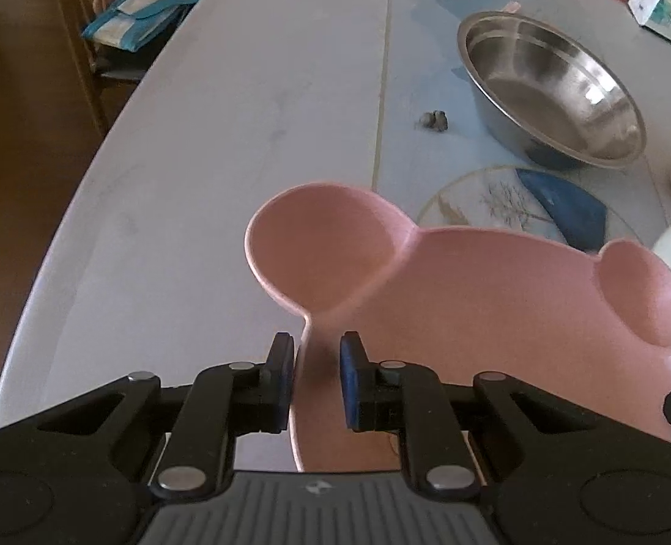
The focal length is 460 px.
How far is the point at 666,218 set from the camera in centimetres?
35.9

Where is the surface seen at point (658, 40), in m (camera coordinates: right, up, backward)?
(0.570, 0.384, -0.569)

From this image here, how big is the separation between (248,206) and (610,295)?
0.218 meters

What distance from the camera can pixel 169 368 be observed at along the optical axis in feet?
0.763

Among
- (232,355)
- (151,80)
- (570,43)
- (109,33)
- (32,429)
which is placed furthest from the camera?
(109,33)

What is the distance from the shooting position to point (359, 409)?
0.330 feet

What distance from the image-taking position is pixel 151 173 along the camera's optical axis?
284mm

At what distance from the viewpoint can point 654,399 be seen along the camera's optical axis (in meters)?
0.172

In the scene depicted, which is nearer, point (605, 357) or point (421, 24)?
point (605, 357)

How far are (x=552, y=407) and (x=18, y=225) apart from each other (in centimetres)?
130.3

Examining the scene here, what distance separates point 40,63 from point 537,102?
1.672 meters

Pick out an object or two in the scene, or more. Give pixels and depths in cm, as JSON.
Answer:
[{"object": "round placemat", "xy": [506, 200], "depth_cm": 32.6}, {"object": "grey table", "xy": [230, 121], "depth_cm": 31.5}, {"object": "pink bear-shaped plate", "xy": [493, 304], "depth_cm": 19.7}]

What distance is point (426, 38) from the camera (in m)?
0.406

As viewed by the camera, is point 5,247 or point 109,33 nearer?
point 109,33

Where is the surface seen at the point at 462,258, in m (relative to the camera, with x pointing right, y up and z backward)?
(0.057, 0.006, -0.199)

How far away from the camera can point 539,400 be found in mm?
87

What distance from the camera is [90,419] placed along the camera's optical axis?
0.079 metres

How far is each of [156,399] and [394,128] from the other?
0.298m
